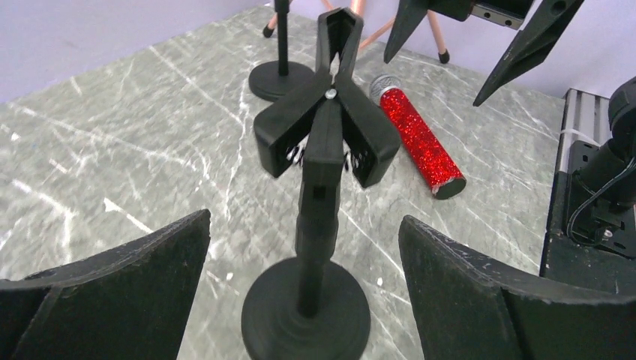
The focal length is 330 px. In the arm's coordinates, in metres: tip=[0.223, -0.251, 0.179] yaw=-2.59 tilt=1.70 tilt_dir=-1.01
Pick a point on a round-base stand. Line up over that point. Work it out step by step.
Round-base stand: at (283, 337)
Spot straight below the gripper: (303, 219)
Gap right in the picture ≈ -0.012 m
Gap up in the picture ≈ 0.003 m
Picture right, in the arm's axes = (cos(yaw), sin(yaw)) = (cos(-2.59), sin(-2.59)) = (-0.852, -0.524)
Picture up, in the arm's axes = (-sin(yaw), cos(yaw)) = (0.524, -0.852)
Move = gap right * picture right + gap up * picture up = -0.012 * (-0.852, -0.524) + 0.003 * (0.524, -0.852) = (0.012, 0.004) m
New position = tip + move = (0.223, -0.251) + (0.012, 0.004) = (0.235, -0.247) m
Distance to move = sqrt(0.012^2 + 0.004^2) = 0.013 m
Already lined up (within 0.02 m)? 0.013 < 0.02, so yes
